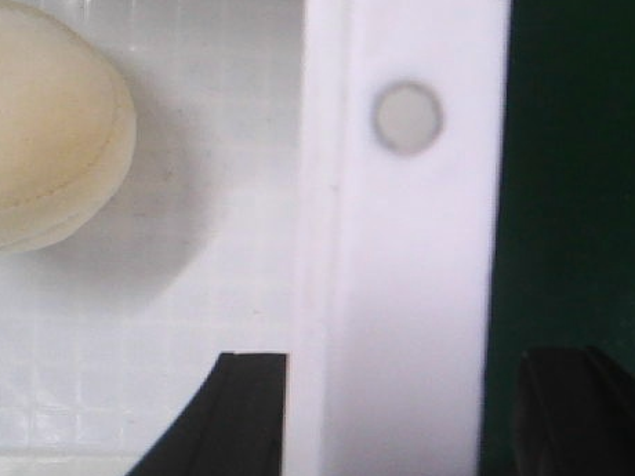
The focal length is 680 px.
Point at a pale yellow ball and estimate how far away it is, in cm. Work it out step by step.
Pixel: (37, 131)
Endpoints: (53, 18), (53, 243)
Apparent span = 243 − 18 = 225 px
True span ≈ 7.5 cm
Depth = focal length × true span ÷ apparent span = 680 × 7.5 ÷ 225 = 22.7 cm
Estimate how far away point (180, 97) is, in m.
0.27
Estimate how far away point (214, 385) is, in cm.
9.2
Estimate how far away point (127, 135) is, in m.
0.24
